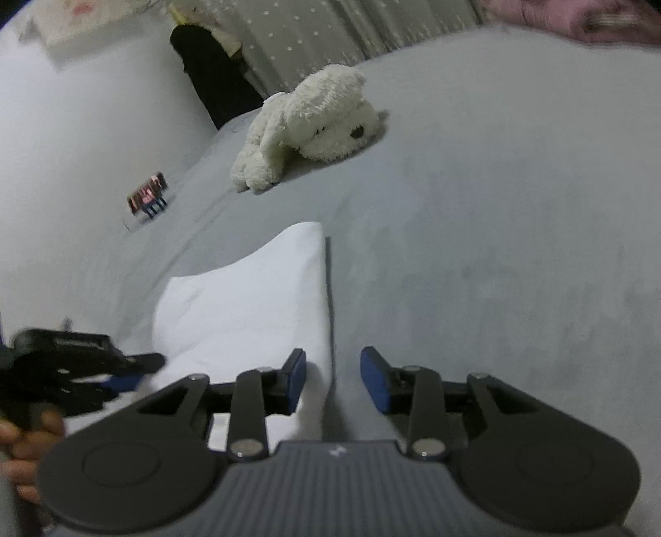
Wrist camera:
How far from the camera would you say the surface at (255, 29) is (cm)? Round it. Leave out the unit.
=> 171
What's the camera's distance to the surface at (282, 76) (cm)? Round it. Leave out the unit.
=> 202
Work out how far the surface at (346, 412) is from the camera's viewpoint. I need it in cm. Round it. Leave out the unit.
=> 15
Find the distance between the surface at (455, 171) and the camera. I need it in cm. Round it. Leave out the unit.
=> 24
